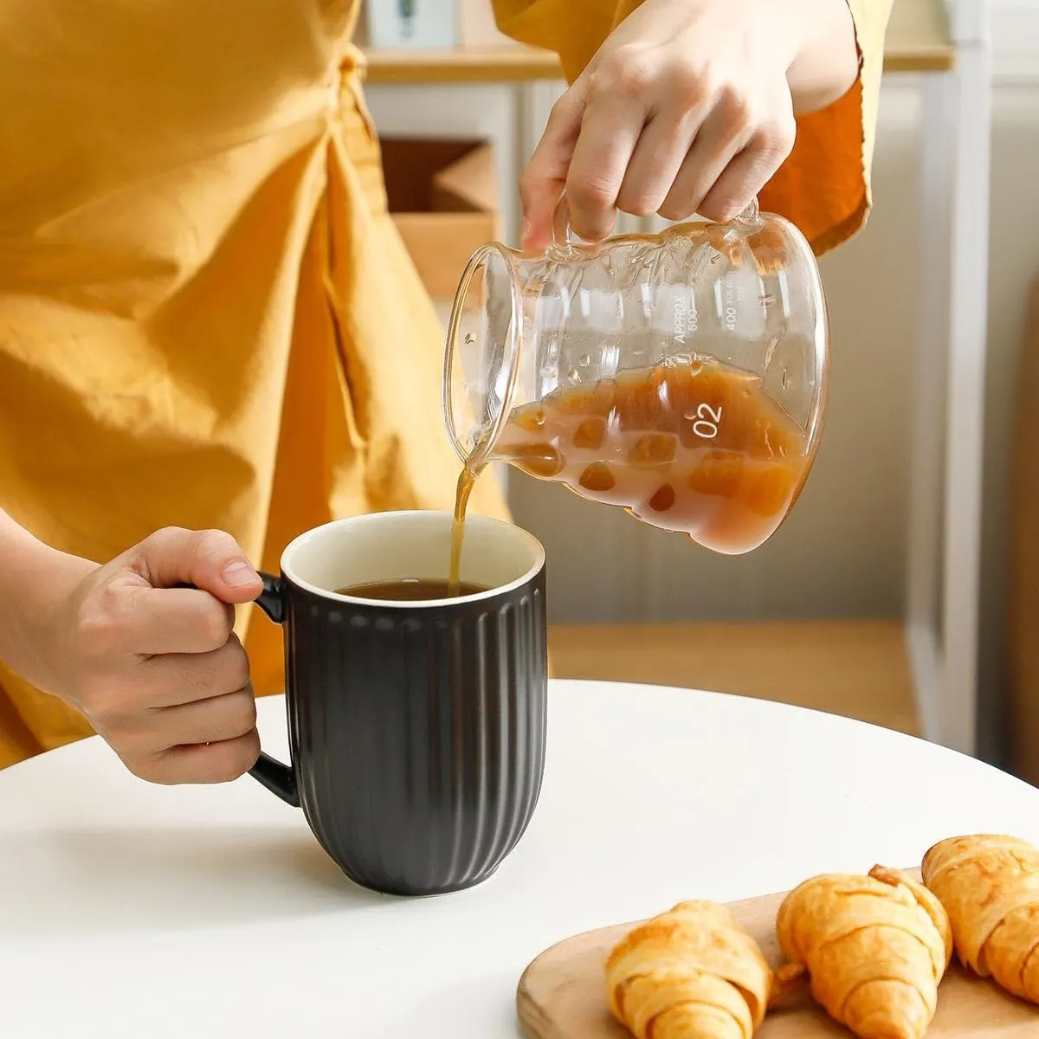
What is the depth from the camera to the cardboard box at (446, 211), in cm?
171.4
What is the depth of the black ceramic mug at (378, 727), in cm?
96.1
